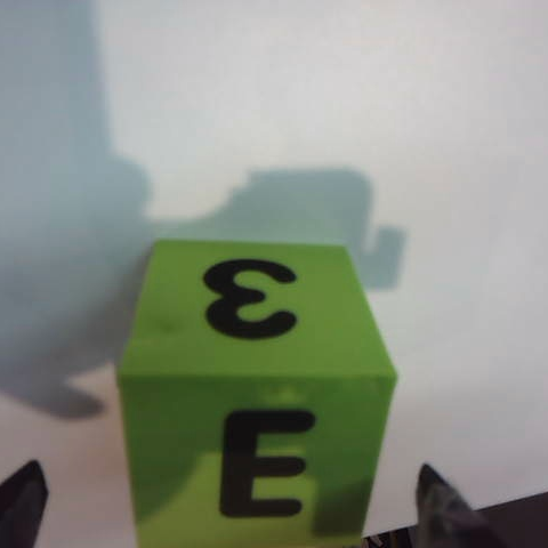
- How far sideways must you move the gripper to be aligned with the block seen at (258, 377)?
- 6mm right.
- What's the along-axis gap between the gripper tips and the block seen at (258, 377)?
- 7mm.
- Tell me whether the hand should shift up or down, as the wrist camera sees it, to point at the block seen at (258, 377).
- Up.
